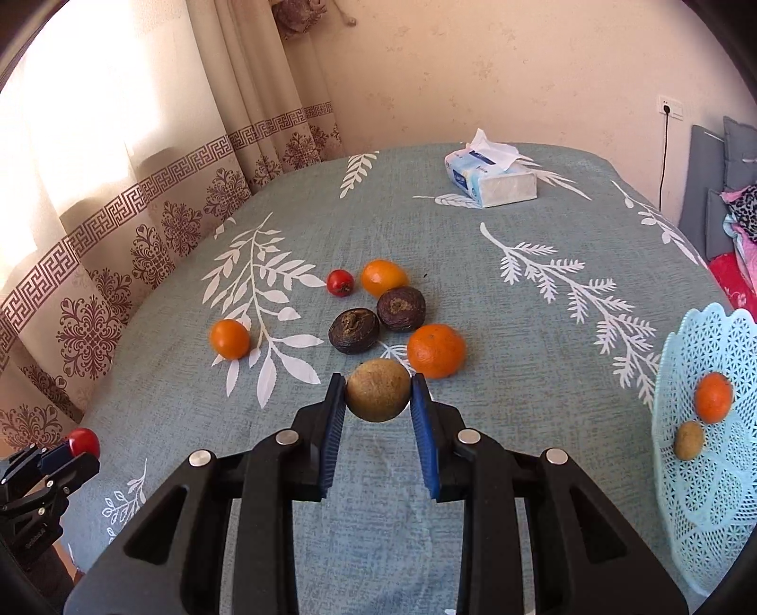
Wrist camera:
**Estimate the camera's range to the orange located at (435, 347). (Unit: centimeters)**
18.6 centimeters

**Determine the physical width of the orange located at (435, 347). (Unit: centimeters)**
3.9 centimeters

